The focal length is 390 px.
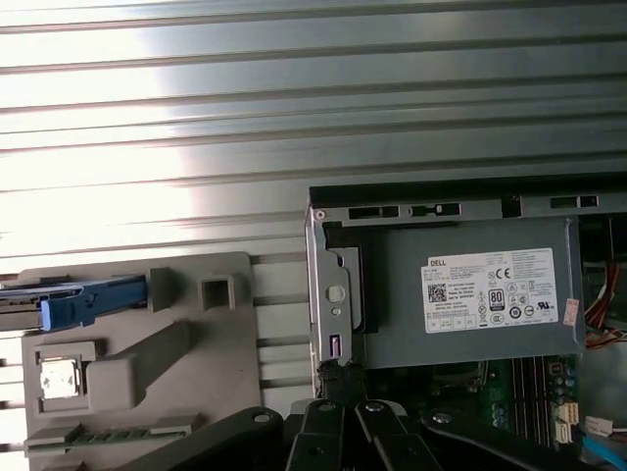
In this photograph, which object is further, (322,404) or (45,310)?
(45,310)

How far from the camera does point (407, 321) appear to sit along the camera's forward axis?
8.51 inches

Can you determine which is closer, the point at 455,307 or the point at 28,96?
the point at 455,307

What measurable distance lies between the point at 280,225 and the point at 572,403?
0.315 m

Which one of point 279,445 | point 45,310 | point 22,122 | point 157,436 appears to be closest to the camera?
point 279,445

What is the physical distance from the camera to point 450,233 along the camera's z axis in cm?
21.8

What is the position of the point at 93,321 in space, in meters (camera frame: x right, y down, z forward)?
(-0.141, 0.052, 0.246)

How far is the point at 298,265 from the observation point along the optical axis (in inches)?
14.66

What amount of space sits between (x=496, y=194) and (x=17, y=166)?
41.7 centimetres

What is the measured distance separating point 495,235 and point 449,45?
253 mm

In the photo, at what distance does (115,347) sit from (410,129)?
35.0 cm

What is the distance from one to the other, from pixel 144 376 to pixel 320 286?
0.133m

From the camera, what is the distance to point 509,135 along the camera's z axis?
382 mm

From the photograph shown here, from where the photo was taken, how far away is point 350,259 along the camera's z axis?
0.666 ft

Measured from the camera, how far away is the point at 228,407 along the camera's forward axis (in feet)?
1.188

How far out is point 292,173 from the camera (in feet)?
1.230

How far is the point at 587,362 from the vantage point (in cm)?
37.6

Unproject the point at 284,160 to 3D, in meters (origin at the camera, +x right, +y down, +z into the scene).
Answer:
(-0.028, -0.077, 0.375)

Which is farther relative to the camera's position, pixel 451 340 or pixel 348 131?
pixel 348 131

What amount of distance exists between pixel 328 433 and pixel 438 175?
324 mm

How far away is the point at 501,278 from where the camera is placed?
8.61 inches

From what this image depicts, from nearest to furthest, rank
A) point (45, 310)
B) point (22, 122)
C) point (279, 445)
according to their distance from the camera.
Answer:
point (279, 445) → point (45, 310) → point (22, 122)

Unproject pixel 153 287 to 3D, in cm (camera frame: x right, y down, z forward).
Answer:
(-13.7, 4.1, 33.0)
